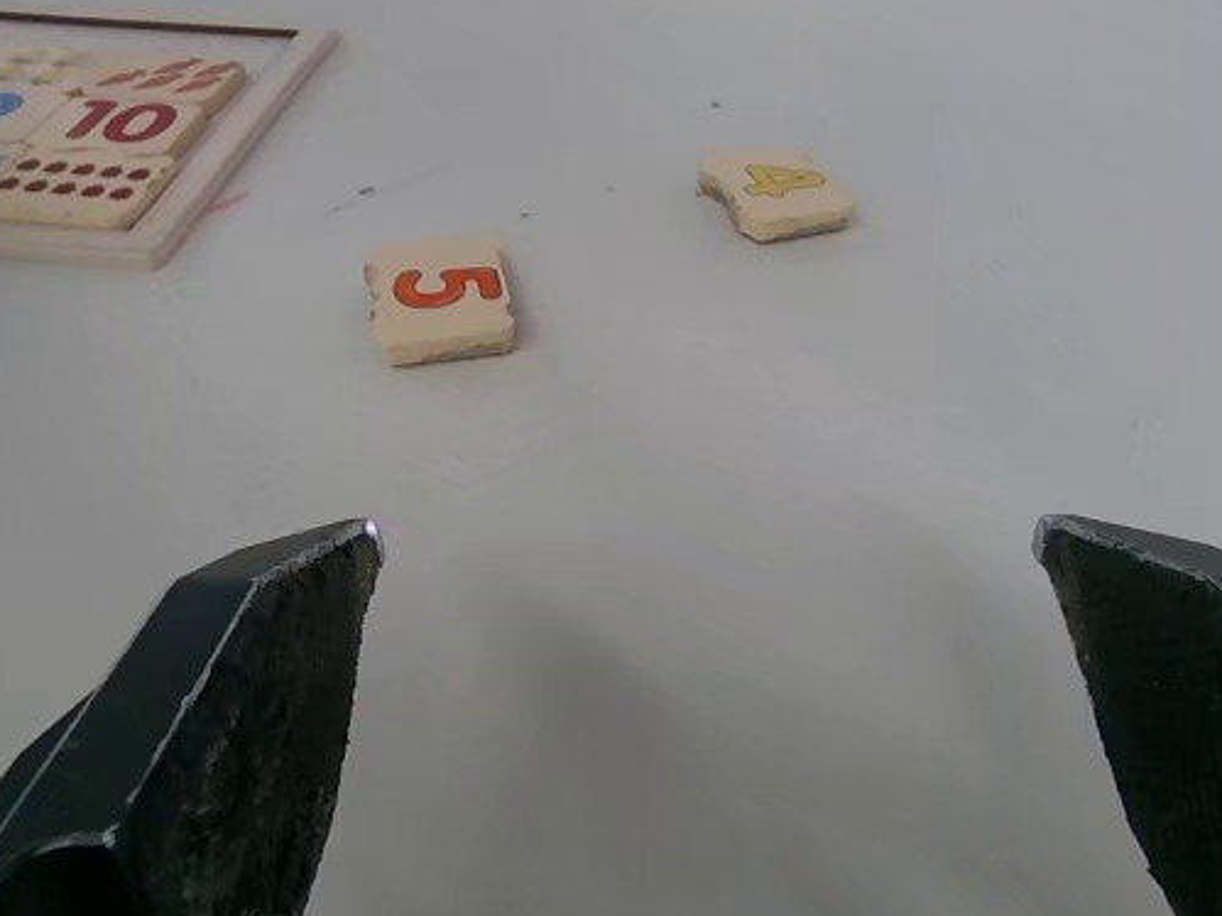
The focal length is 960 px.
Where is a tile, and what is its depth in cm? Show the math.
Position in the image: (439, 292)
Endpoints: (372, 309), (508, 291)
Span in the image = sqrt((508 - 372)^2 + (309 - 291)^2) = 137 px
True span ≈ 2.7 cm
Depth = focal length * true span / span in the image = 960 * 2.7 / 137 = 18.9 cm
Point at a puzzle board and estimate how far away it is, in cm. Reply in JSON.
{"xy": [11, 133], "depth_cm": 23.1}
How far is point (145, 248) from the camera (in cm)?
20.3
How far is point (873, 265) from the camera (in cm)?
20.8
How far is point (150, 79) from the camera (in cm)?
25.3
